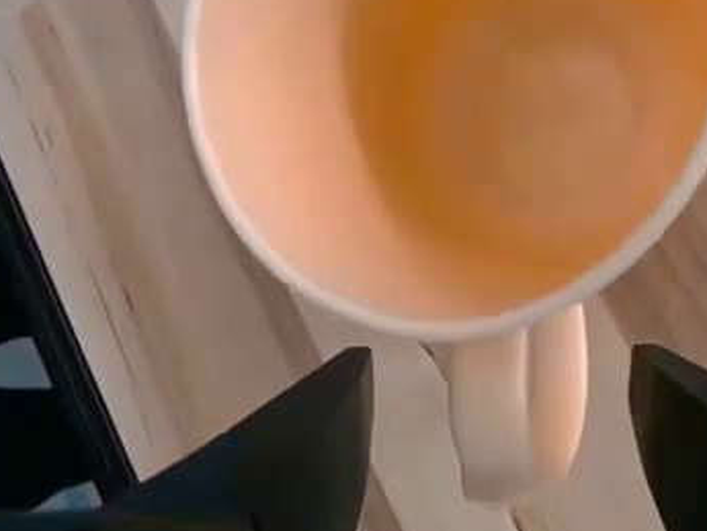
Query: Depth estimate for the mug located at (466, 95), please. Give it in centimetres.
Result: I'd estimate 18.2 cm.
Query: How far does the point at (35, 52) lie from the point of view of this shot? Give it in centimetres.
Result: Approximately 26.5 cm.
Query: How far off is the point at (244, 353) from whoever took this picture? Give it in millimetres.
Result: About 240 mm.
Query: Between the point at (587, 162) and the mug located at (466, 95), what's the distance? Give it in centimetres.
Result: Around 3.9 cm, point to point.
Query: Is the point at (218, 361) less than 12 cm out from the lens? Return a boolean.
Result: false
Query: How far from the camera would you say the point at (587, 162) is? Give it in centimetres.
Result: Somewhere near 17.2 cm.
